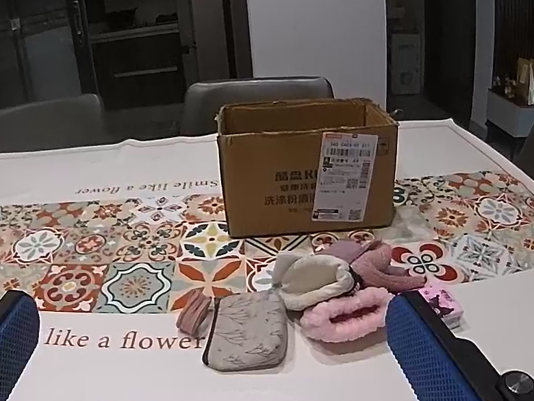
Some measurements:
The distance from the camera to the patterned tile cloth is 56 cm.
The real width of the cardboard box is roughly 23 cm.
